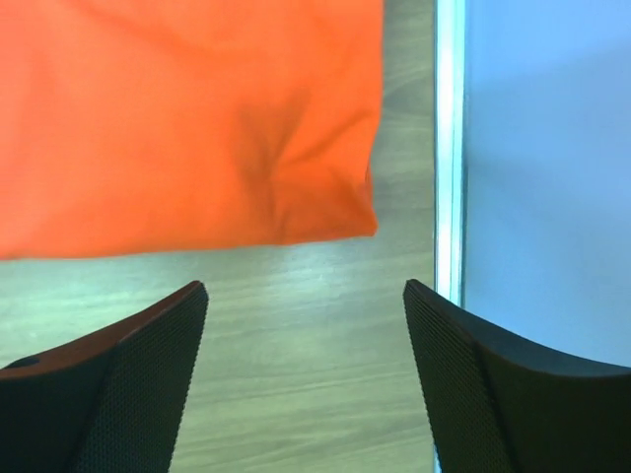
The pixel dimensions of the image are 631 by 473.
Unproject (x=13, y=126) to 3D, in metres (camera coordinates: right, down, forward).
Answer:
(-0.153, -0.057, 0.193)

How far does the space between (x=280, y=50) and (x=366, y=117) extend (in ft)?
0.183

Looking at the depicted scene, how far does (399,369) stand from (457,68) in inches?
7.28

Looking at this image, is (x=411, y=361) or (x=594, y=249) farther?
(x=411, y=361)

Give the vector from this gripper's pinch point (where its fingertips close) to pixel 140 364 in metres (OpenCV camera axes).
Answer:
(-0.039, 0.012, -0.052)

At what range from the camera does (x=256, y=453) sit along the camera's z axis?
0.259 m

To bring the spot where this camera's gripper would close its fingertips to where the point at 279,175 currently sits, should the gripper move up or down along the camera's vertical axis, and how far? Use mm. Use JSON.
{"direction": "up", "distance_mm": 54}

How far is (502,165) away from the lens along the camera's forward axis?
0.205 meters

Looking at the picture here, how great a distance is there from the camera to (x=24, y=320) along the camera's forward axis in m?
0.218

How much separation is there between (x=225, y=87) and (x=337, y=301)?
136mm

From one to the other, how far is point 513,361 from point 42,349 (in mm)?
251

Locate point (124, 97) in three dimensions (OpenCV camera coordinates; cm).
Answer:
(-9.8, -7.2, 19.6)

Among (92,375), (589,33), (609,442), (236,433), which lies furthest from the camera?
(236,433)

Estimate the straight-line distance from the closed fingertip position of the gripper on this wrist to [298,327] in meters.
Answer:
0.097

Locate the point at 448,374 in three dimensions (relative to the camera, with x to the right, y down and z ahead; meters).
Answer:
(0.034, 0.036, 0.102)

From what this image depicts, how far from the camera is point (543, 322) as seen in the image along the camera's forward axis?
19.4 cm

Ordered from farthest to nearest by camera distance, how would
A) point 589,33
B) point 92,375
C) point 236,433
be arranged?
point 236,433
point 589,33
point 92,375

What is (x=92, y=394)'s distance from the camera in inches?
3.04

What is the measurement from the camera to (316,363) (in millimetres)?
247

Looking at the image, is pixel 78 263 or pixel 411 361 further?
pixel 411 361

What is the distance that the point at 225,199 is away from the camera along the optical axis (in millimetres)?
211

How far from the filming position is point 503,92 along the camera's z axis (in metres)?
0.197

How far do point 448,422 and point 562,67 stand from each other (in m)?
0.153

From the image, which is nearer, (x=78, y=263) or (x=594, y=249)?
(x=594, y=249)

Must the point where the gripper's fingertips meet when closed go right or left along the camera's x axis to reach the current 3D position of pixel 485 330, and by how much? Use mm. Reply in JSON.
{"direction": "right", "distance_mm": 46}

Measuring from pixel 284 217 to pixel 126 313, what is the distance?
0.108 metres

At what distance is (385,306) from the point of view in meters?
0.242
